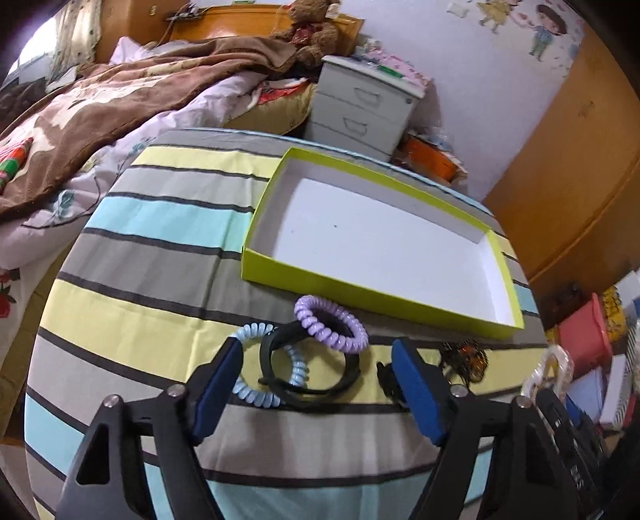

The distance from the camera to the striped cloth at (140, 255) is 15.7 cm.
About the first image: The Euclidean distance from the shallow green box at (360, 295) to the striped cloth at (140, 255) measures 17.1 cm.
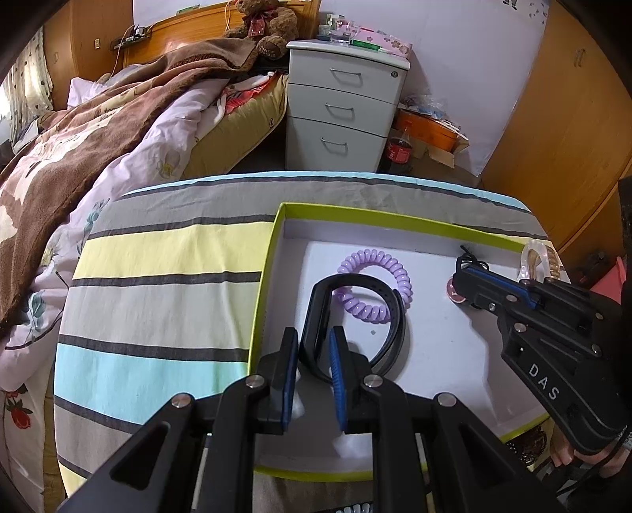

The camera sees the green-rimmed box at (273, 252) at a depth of 13.6 cm.
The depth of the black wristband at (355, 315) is 14.3 cm.
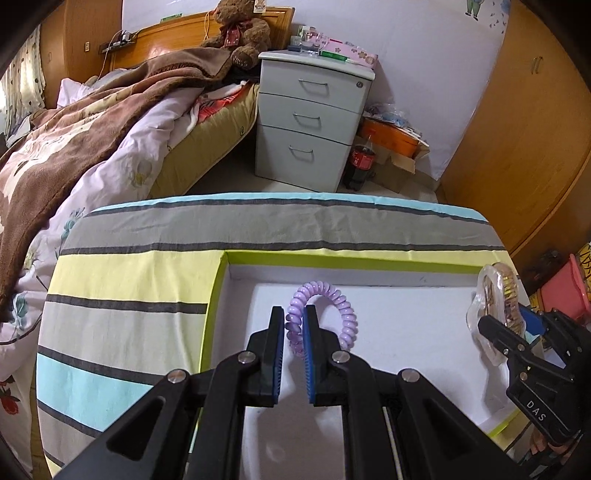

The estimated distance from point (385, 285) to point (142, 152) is 47.1 cm.
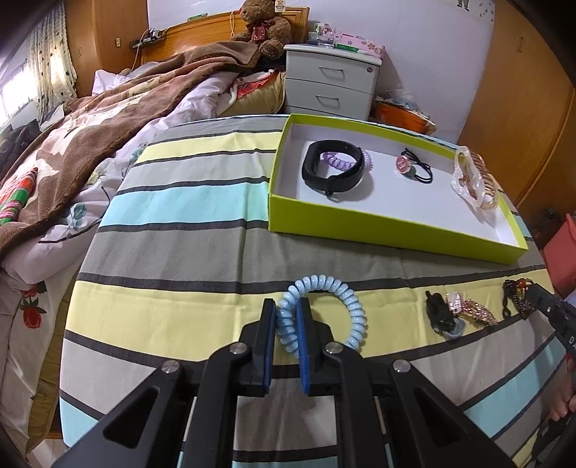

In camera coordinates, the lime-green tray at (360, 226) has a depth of 14.1 cm.
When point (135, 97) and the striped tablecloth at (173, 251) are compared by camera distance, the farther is point (135, 97).
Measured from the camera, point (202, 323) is 12.0 cm away.
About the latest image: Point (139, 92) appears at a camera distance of 64.8 cm.
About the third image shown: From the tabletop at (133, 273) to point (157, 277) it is 2.4 cm.
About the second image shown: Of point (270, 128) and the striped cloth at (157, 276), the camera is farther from point (270, 128).
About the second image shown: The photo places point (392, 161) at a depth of 90.4 cm.
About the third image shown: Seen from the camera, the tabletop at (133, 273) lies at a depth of 14.8 cm.
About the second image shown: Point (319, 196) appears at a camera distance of 20.2 cm.
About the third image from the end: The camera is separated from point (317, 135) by 82.0 cm.
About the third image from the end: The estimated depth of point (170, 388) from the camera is 11.1 cm.
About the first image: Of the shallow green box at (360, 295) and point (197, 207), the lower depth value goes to the shallow green box at (360, 295).
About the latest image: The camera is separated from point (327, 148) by 20.0 cm.
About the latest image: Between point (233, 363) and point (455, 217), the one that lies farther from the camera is point (455, 217).
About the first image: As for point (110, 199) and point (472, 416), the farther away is point (110, 199).
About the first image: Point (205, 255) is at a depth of 17.4 cm.
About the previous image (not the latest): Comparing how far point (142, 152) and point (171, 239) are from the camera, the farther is point (142, 152).
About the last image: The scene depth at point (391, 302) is 13.2 cm.
